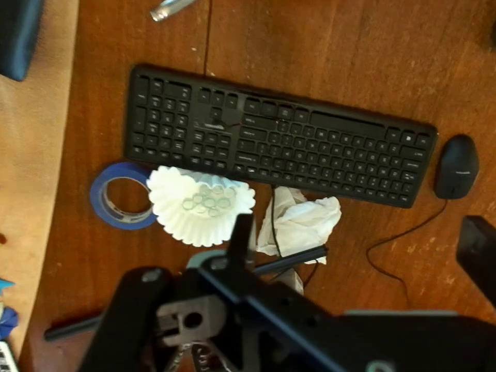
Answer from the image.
Prompt: If the keyboard @ x=208, y=125 were tagged 'small' and the mouse tagged 'large', would the tags be wrong?
Response: yes

Prompt: After turning this image 90 degrees to the right, is the mouse in the bottom or top half?
Response: bottom

Prompt: Could a hand that only just wraps around the mouse manage to wrap around the keyboard @ x=208, y=125?
Response: no

